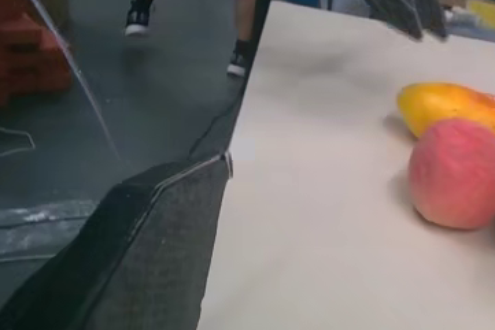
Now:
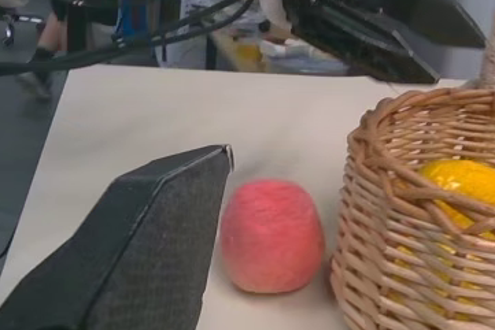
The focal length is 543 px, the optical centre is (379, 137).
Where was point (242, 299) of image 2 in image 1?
[423, 227]
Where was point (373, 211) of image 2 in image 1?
out of view
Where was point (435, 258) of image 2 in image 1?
out of view
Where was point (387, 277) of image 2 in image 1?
out of view
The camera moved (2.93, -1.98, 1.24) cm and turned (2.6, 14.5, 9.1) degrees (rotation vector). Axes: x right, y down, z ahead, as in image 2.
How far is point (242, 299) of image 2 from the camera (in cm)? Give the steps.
In image 1: (423, 227)
Lens distortion: small
Without the rotation = (423, 227) rotated by (-2.6, -14.5, -9.1) degrees = (301, 256)
Parallax in x = 301 - 242 = 59 px
Pixels from centre = 301 - 379 = -78 px
Depth = (focal length * move right - pixels from centre * move ahead) / parallax = (543 * 2.93 - (-78) * 1.24) / 59 = (1590.99 - (-96.72)) / 59 = 1687.71 / 59 = 28.6 cm
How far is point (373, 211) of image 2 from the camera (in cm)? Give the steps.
In image 1: out of view, so can't triangulate
Depth by eye ≈ 23.5 cm
